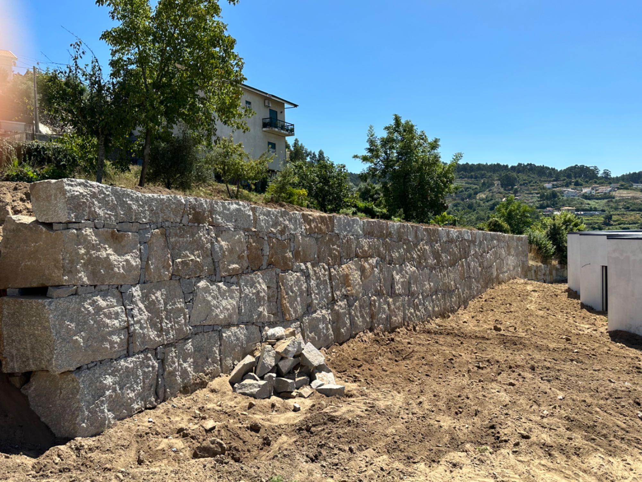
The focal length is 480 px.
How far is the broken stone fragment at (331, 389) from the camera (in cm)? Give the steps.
Opposite edges: (315, 390), (344, 390)
Real size ≈ 29.9 cm
Apparent size = 344 − 315 = 29 px
Depth = focal length × real size ÷ apparent size = 480 × 29.9 ÷ 29 = 494.9 cm
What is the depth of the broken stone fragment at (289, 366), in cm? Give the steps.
Opposite edges: (278, 373), (299, 358)
Real size ≈ 26.4 cm
Apparent size = √((299 − 278)² + (373 − 358)²) = 26 px
Depth = focal length × real size ÷ apparent size = 480 × 26.4 ÷ 26 = 487.4 cm
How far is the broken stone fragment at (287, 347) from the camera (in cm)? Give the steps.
Opposite edges: (276, 352), (298, 342)
Real size ≈ 25.1 cm
Apparent size = √((298 − 276)² + (352 − 342)²) = 24 px
Depth = focal length × real size ÷ apparent size = 480 × 25.1 ÷ 24 = 502.0 cm
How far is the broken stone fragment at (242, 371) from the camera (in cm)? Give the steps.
Opposite edges: (228, 382), (255, 358)
Real size ≈ 35.0 cm
Apparent size = √((255 − 228)² + (382 − 358)²) = 36 px
Depth = focal length × real size ÷ apparent size = 480 × 35.0 ÷ 36 = 466.7 cm
